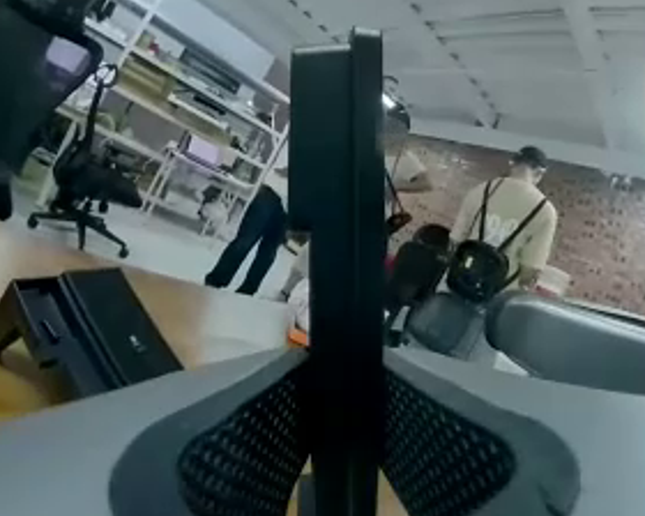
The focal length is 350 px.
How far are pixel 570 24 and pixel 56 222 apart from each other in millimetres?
3619

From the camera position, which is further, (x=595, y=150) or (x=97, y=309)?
(x=595, y=150)

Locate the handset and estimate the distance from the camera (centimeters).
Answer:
[339, 272], 9.1 centimeters

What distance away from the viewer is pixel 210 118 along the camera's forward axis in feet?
10.671

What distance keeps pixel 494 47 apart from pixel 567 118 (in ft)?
4.015

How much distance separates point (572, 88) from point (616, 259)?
1.564 metres

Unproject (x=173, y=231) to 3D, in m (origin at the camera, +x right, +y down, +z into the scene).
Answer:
(-1.395, -0.206, 3.170)

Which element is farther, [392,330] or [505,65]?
[505,65]

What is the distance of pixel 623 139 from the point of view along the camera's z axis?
8.151 feet

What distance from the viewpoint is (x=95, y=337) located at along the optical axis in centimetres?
25.8

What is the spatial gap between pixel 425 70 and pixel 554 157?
1.662m

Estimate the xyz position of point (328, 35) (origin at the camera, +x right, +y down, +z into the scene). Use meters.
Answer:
(0.045, -2.692, 3.639)

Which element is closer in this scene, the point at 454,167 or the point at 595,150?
the point at 595,150

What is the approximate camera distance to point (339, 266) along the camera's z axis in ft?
0.296

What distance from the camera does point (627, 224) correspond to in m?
2.437

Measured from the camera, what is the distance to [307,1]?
3.067 metres

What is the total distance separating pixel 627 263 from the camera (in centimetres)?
239.7

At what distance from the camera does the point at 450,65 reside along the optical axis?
2.944 meters
